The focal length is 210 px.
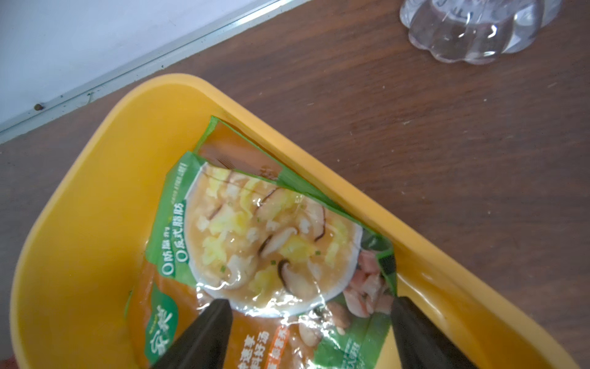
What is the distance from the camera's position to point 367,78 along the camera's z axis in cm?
16.3

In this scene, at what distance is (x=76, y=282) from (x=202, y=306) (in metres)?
0.09

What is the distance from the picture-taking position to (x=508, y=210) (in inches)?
4.89

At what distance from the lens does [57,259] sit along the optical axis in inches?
4.61

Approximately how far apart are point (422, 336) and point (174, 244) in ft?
0.37

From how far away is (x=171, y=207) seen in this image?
11.1cm

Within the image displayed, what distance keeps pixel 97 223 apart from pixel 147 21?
0.645ft

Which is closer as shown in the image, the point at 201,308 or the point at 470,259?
the point at 201,308

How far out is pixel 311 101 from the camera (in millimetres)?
170

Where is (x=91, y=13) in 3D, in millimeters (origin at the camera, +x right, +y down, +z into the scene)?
(-197, -151, 195)

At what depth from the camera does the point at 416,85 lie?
0.15m

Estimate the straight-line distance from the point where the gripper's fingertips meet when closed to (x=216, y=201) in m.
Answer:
0.06

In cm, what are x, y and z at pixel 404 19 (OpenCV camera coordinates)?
(8.2, -12.0, 16.1)

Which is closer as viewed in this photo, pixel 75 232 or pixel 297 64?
pixel 75 232

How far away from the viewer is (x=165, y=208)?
0.11 meters

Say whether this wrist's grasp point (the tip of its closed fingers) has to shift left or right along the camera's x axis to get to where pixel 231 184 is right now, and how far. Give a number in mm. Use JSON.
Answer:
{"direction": "left", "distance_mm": 35}

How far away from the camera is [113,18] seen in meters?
0.20

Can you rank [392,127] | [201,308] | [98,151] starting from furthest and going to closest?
[392,127]
[98,151]
[201,308]

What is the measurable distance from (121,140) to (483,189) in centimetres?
22.4

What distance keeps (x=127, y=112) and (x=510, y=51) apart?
24.6 centimetres

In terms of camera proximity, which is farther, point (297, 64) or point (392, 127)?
point (297, 64)

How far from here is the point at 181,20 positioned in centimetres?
21.4

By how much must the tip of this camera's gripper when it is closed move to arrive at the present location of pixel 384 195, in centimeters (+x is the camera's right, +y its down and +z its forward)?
(5.8, -4.4, 4.8)

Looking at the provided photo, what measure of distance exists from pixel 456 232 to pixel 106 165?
0.22 m

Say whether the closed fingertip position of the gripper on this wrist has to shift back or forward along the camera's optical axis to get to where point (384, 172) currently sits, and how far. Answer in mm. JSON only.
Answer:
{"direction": "forward", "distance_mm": 51}

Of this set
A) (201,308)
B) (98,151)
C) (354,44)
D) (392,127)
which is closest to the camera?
(201,308)

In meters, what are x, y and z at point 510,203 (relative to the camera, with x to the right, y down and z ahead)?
(0.128, 0.010, 0.125)
